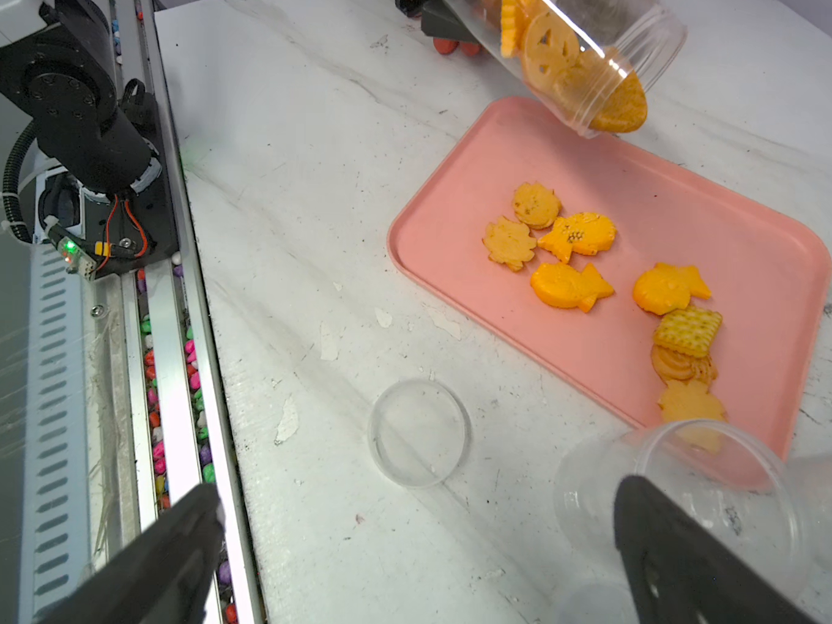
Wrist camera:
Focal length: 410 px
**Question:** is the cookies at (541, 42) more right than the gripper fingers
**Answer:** Yes.

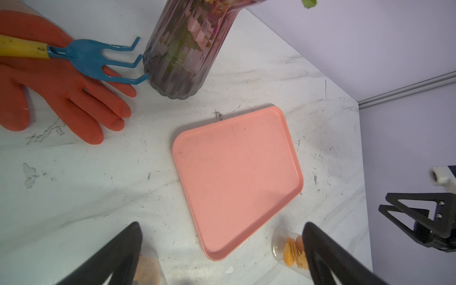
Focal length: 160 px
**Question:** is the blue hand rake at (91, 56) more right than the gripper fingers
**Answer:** No.

